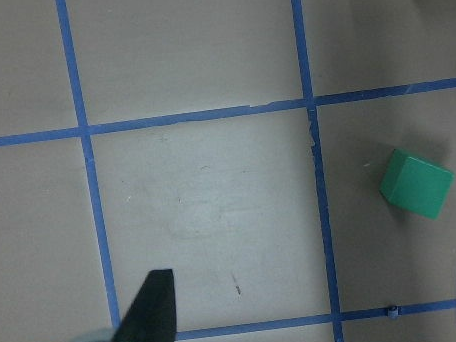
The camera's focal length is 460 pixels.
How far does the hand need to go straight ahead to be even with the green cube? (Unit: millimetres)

About 286 mm.

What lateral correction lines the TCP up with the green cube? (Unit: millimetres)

Right 122 mm.

